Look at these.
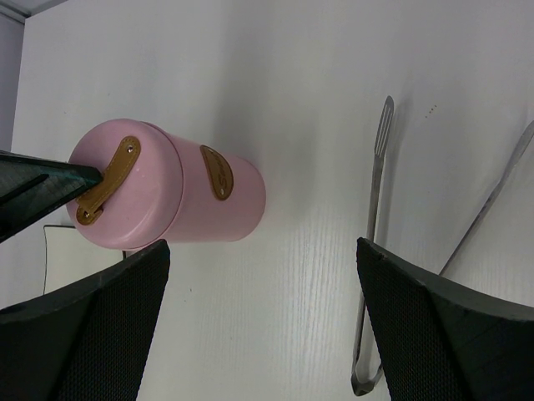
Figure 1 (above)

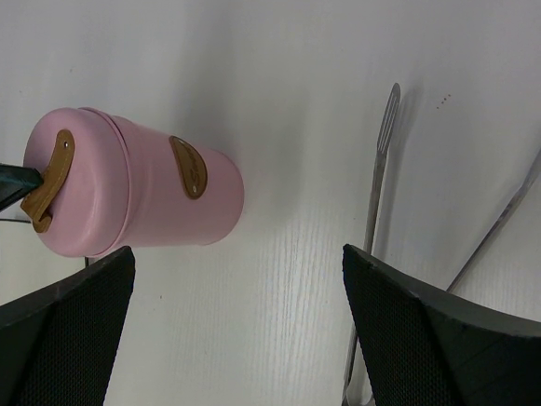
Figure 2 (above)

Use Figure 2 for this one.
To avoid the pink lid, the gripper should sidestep right.
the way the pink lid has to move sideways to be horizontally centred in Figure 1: right.
